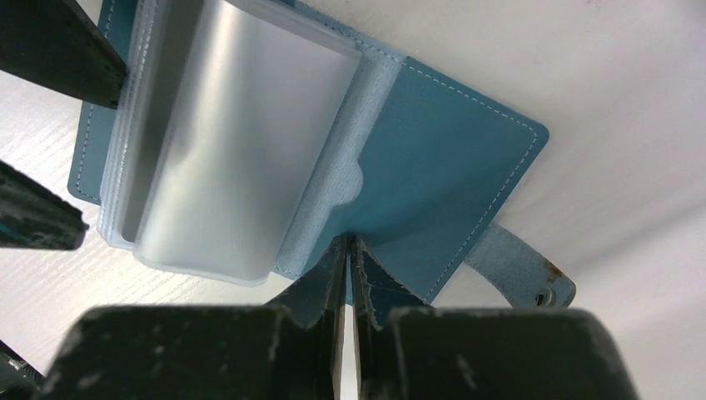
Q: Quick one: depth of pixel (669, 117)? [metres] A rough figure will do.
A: That's 0.13 m.
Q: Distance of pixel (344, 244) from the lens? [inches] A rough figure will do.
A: Estimated at 5 in.
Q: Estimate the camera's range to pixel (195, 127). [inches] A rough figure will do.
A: 5 in.
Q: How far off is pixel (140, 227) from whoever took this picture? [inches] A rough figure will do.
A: 5 in or so.
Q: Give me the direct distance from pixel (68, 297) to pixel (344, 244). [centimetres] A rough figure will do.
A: 15 cm or so.
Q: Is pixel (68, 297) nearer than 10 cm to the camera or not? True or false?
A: False
